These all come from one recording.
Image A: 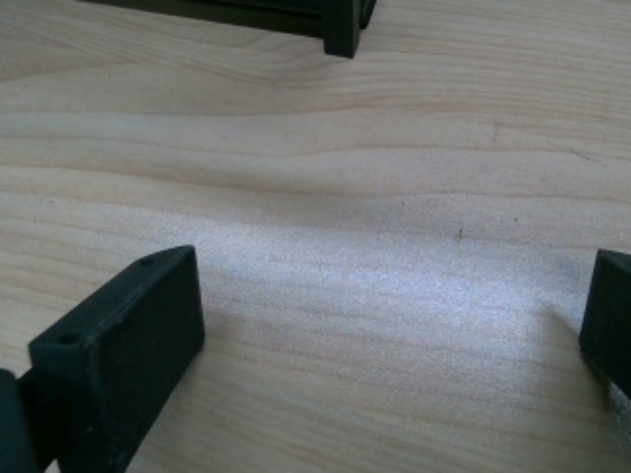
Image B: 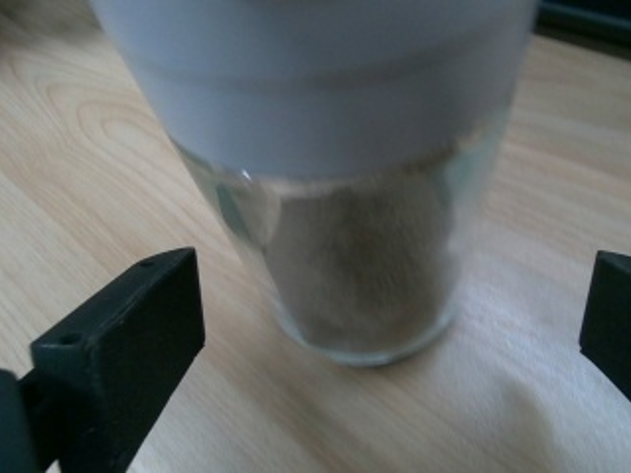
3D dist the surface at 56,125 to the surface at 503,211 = 7.3 inches.
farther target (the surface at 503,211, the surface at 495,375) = The surface at 503,211.
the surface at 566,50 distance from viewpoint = 6.9 inches.
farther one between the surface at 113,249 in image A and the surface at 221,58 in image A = The surface at 221,58 in image A.
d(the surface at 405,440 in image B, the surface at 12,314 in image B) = 4.9 inches.
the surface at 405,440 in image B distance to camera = 4.0 inches.
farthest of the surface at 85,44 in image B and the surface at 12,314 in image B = The surface at 85,44 in image B.
